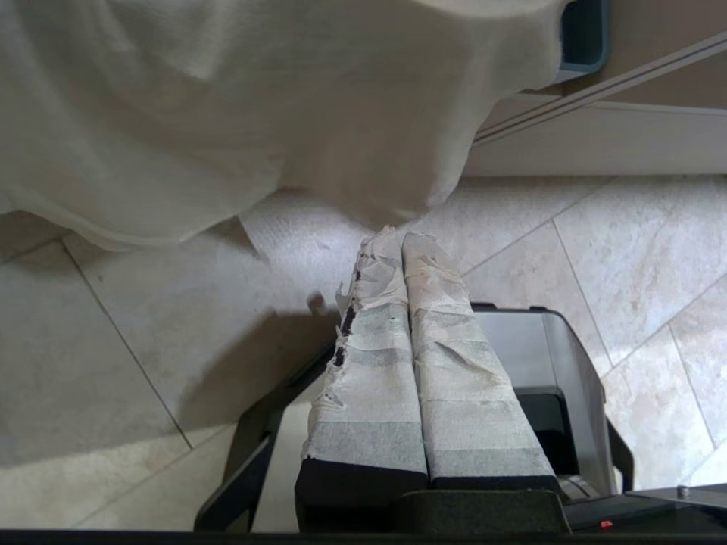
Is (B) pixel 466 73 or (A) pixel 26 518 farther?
(A) pixel 26 518

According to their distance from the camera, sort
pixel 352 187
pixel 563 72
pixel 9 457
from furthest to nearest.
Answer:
1. pixel 9 457
2. pixel 352 187
3. pixel 563 72

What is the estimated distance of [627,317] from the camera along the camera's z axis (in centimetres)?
100.1

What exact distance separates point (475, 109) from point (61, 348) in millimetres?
585

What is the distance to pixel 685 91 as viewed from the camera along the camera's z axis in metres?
0.465

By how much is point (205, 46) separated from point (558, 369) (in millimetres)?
530

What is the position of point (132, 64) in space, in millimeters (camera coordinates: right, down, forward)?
(-118, -106, 251)

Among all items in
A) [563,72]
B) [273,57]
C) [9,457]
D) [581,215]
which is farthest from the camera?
[581,215]

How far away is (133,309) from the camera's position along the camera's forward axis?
0.658 m

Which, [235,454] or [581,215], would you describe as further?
[581,215]

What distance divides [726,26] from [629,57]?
0.062 m

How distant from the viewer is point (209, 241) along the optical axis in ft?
2.286

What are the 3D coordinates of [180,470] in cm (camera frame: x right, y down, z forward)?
(-25.6, 27.7, 68.2)

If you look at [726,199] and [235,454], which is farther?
[726,199]

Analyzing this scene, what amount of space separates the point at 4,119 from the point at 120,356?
18.62 inches

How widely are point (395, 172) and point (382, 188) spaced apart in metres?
0.023

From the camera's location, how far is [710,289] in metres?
1.096

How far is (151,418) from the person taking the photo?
66.7 cm

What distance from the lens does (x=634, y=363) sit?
101.0 centimetres

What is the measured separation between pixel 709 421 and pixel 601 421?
66.6 cm

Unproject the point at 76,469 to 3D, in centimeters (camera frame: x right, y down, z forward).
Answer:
(-37.5, 25.8, 63.4)

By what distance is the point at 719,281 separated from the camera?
3.629 ft

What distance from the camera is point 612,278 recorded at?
0.983 meters
